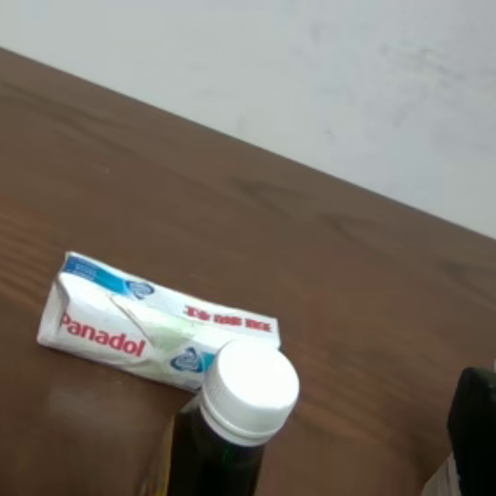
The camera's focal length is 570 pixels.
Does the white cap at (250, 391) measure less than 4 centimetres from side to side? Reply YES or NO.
YES
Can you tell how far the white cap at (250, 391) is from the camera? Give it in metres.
That's 0.183 metres.
